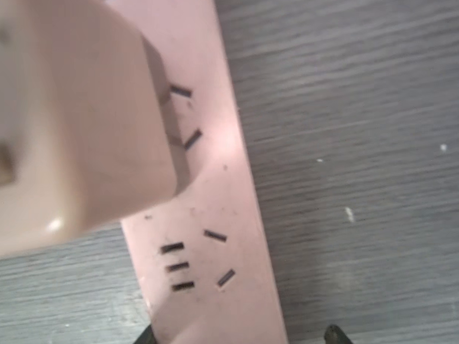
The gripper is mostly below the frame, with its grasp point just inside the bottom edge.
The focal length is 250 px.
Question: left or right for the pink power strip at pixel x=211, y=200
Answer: left

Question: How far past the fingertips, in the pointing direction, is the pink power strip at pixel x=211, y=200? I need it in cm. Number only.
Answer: 0.6

